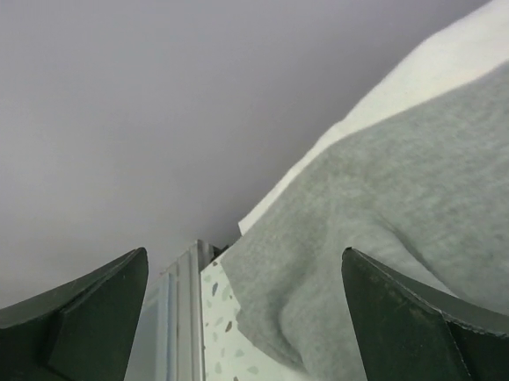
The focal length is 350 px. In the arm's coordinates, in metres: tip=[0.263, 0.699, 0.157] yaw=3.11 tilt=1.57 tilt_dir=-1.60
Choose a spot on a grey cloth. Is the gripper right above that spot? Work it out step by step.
Grey cloth: at (418, 190)
Going straight down, the gripper lands at: (323, 296)
Error right in the picture ≈ 0.065 m
Error up in the picture ≈ 0.021 m
Picture right, in the arm's axes = (cos(yaw), sin(yaw)) = (cos(3.11), sin(3.11)) = (-1.000, 0.032)
Picture up, in the arm's axes = (-sin(yaw), cos(yaw)) = (-0.032, -1.000)
Move = error right * picture right + error up * picture up = 0.065 * (-1.000, 0.032) + 0.021 * (-0.032, -1.000) = (-0.066, -0.019) m
Target = tip + move = (0.263, 0.699) + (-0.066, -0.019) = (0.197, 0.680) m
Distance to move = sqrt((-0.066)^2 + (-0.019)^2) = 0.069 m
Lined up (within 0.02 m)? 0.069 >= 0.02, so no
